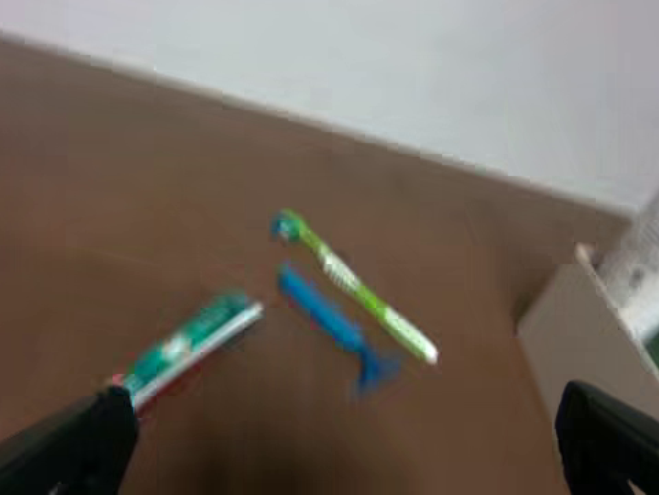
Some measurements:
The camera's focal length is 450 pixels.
- farther item, the spot at pixel (87, 404) vs the spot at pixel (52, 382): The spot at pixel (52, 382)
- the spot at pixel (288, 470) range from camera: 24 cm
- range to the spot at pixel (545, 197): 59 cm
- measured depth of the spot at pixel (586, 242): 52 cm
- the spot at pixel (593, 330) distance from lens: 28 cm
- the spot at pixel (7, 466) depth (from camera): 6 cm
